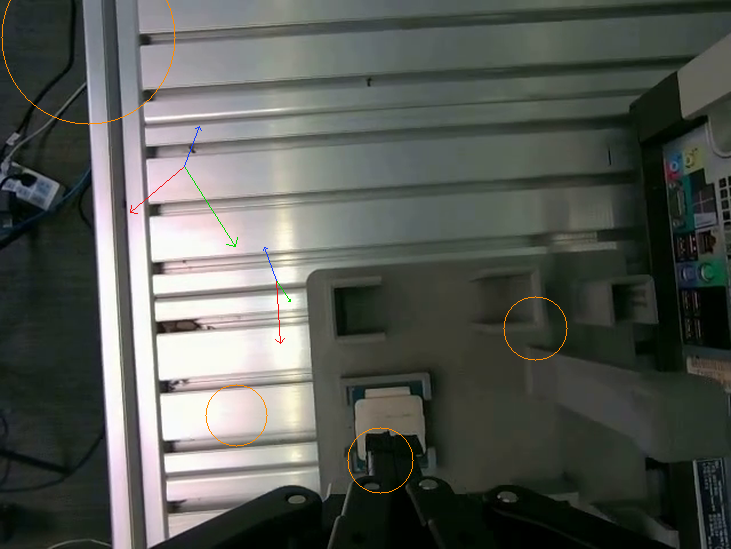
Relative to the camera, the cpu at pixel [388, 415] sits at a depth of 28.2 centimeters.
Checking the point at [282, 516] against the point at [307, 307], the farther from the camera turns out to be the point at [307, 307].
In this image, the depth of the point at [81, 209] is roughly 110.9 centimeters.
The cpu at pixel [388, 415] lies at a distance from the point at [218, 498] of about 12.9 centimeters.
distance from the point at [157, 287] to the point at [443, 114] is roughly 22.8 centimeters
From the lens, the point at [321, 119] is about 31.0 centimeters away.
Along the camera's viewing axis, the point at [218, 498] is 29.9 centimeters out.
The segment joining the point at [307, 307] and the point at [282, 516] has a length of 20.5 centimeters.
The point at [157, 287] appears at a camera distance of 30.2 centimeters.
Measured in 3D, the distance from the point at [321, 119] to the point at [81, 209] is 104.7 centimeters.
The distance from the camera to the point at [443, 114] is 31.2 centimeters.
